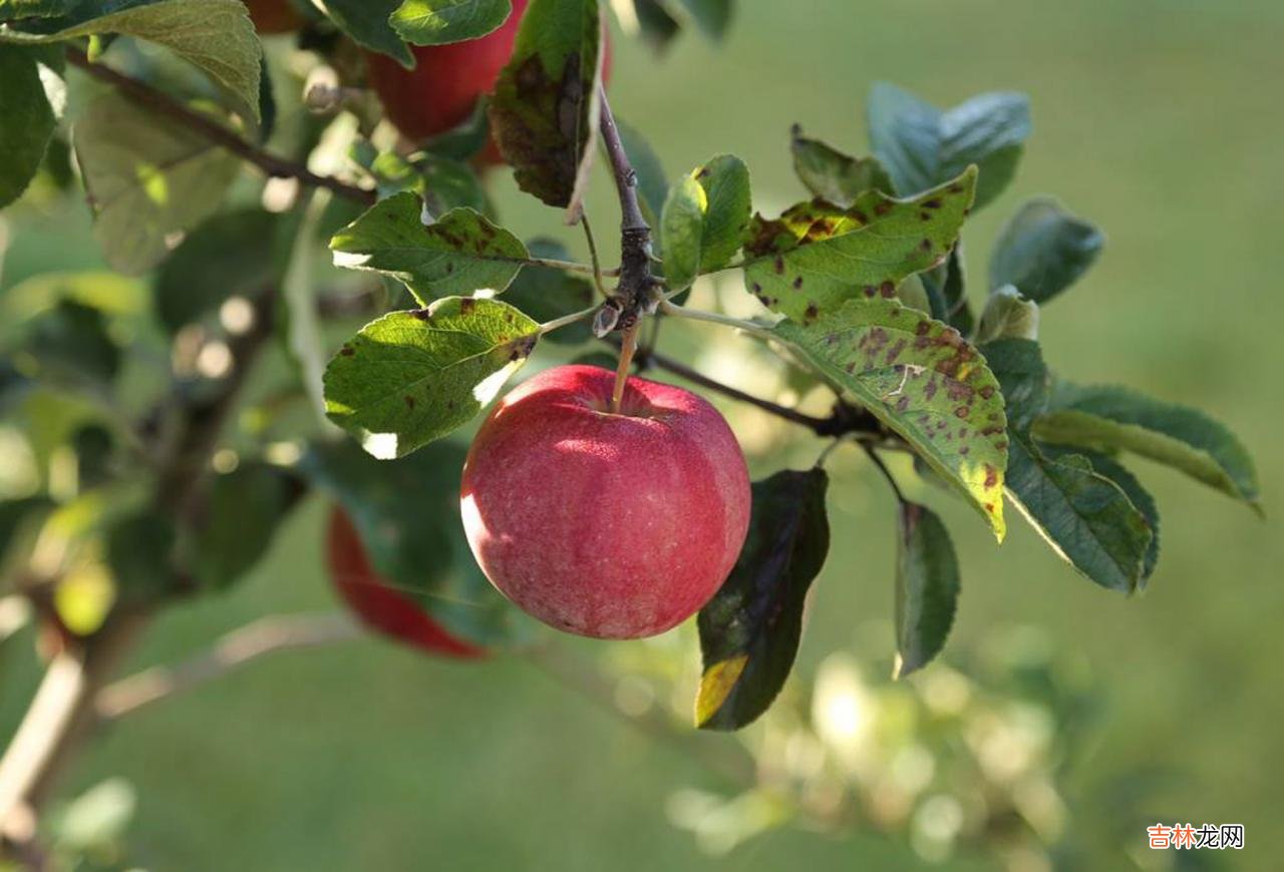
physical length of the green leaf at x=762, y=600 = 2.9 inches
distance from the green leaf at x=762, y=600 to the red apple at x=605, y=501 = 3.4 inches
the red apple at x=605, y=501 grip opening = 2.8 inches
